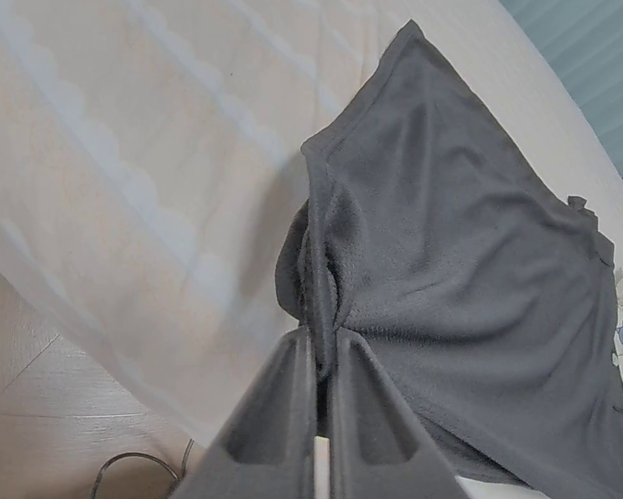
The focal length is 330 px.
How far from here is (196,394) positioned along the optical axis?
158mm

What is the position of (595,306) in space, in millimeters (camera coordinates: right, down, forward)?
(396, 104, 385)

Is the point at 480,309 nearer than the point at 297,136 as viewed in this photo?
No

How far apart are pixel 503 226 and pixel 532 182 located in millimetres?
147

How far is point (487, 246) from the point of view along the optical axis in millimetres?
263

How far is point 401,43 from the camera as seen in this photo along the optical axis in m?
0.290

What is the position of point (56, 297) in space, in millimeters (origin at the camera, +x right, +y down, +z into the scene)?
(-133, 32, 152)

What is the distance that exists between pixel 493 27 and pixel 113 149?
2.870 ft

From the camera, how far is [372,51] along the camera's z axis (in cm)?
26.7

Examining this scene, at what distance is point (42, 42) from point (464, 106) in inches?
15.25

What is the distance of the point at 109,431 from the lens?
0.445 metres

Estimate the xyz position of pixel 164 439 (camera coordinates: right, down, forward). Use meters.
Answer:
(-0.229, 0.312, 0.486)

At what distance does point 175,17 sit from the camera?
16.8 centimetres

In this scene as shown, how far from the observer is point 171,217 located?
14.9cm

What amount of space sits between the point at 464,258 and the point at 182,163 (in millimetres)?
207

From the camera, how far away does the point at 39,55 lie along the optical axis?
0.120 metres

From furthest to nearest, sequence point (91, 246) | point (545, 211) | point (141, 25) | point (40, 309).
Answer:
point (545, 211) → point (40, 309) → point (141, 25) → point (91, 246)

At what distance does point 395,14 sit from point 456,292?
33.5cm

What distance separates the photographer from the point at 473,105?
1.123 ft

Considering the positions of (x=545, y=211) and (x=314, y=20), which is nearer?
(x=314, y=20)

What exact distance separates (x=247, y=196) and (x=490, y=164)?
0.268 m

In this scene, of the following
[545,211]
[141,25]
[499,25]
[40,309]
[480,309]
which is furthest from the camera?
[499,25]
